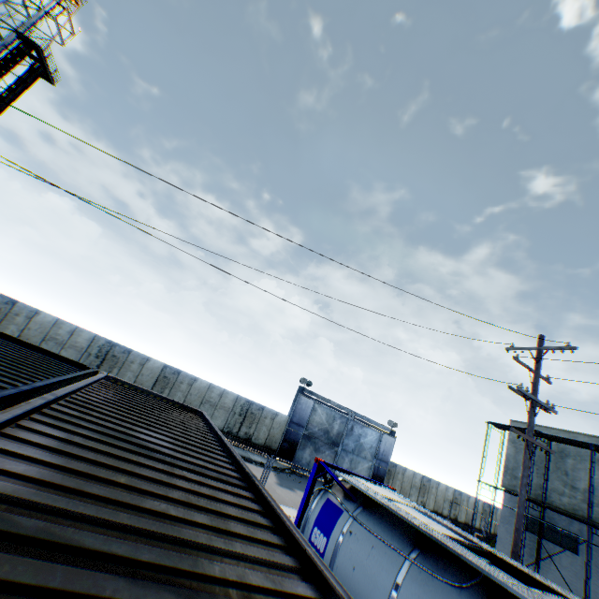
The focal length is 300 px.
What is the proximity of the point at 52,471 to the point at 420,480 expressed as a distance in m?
36.1

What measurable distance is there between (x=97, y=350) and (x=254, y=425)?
12677 millimetres

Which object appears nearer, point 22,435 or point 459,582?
point 22,435

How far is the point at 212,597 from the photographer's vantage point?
1.51 m

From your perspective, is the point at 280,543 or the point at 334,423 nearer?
the point at 280,543

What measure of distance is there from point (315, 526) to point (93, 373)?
6287 mm

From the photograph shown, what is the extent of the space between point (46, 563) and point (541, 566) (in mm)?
28734

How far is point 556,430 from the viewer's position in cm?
2152

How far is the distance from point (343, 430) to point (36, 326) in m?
24.8

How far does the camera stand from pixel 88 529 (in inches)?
65.0

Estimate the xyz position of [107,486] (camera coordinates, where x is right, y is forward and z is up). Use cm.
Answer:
(-141, 220, -137)

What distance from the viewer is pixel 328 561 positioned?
6398 mm

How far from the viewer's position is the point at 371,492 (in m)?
6.66

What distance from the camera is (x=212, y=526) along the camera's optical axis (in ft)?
7.36

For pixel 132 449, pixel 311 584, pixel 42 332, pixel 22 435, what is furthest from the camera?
pixel 42 332

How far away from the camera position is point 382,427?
2961 cm

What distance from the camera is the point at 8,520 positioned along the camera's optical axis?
1434 mm

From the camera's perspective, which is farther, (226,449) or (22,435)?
(226,449)

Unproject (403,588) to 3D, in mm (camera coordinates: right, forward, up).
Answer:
(1723, 4945, -4768)

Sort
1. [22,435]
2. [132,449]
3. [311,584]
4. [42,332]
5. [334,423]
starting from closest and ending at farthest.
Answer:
1. [311,584]
2. [22,435]
3. [132,449]
4. [42,332]
5. [334,423]

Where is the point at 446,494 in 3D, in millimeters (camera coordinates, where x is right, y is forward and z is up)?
(15573, 31641, -20616)

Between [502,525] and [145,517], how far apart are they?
95.5 ft

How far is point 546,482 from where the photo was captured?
20.0 m
